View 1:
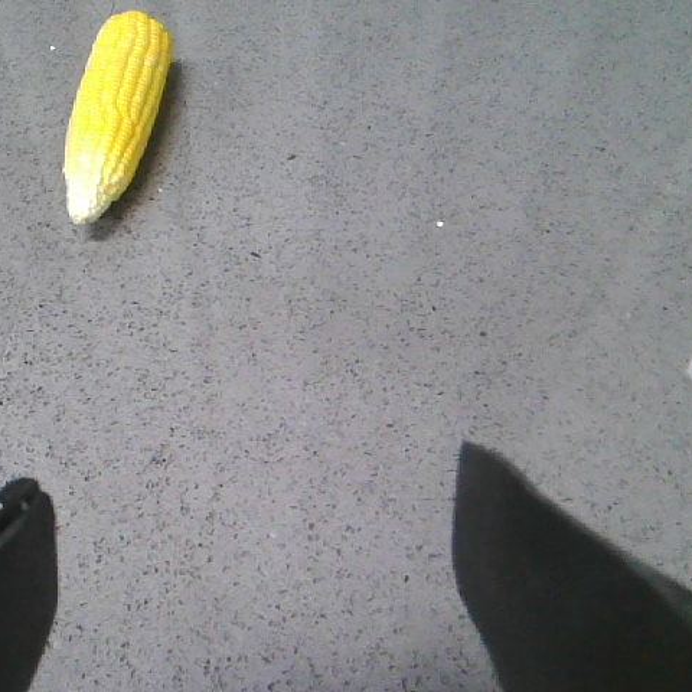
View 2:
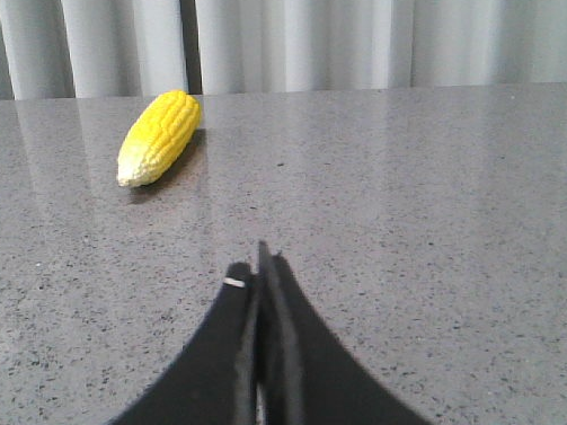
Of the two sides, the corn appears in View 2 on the left.
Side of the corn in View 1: left.
